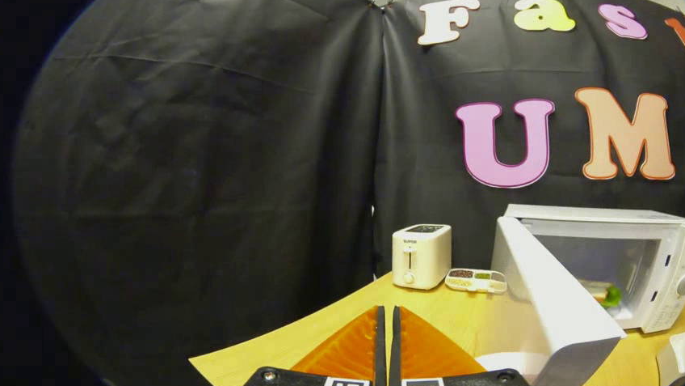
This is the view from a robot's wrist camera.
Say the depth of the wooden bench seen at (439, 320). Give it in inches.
Roughly 16.4in.
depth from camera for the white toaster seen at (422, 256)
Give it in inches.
Roughly 22.9in.
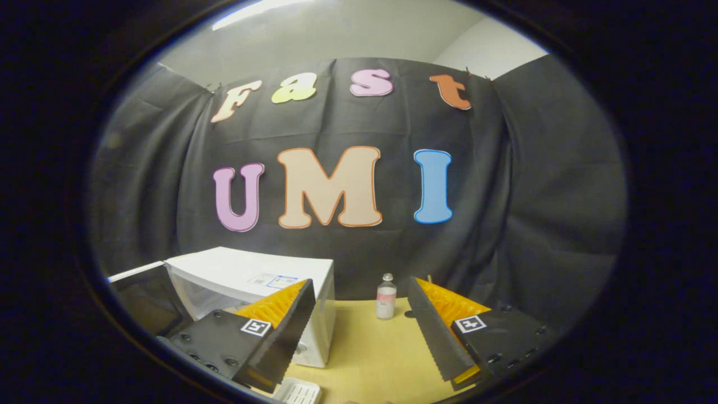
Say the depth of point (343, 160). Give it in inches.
Roughly 23.9in.
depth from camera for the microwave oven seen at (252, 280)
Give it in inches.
Roughly 11.1in.
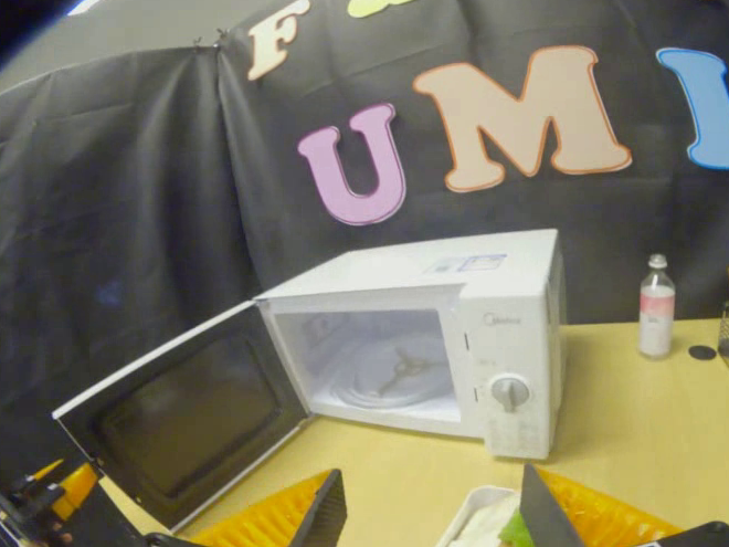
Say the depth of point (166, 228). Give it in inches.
Roughly 35.2in.
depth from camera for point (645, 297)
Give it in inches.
Roughly 16.9in.
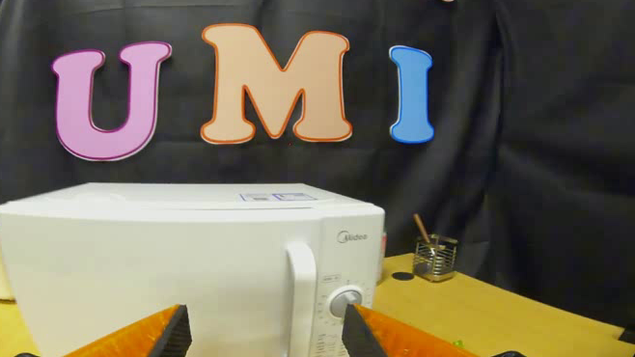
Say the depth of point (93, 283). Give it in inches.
Roughly 8.2in.
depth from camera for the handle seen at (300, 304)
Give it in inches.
Roughly 10.3in.
